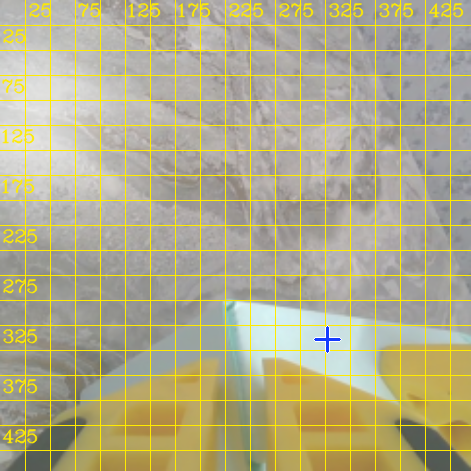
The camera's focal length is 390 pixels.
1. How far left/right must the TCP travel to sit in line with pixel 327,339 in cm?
2.8 centimetres right
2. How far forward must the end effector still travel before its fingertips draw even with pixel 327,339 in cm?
~2.8 centimetres
